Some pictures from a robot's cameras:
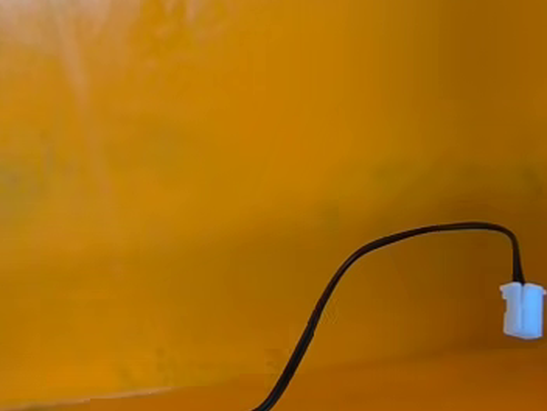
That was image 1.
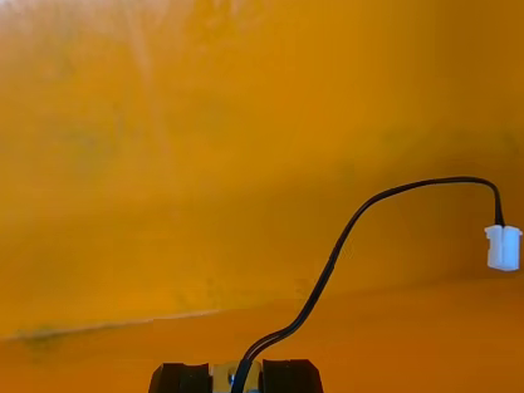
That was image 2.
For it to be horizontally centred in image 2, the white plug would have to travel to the left.
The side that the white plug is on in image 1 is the right.
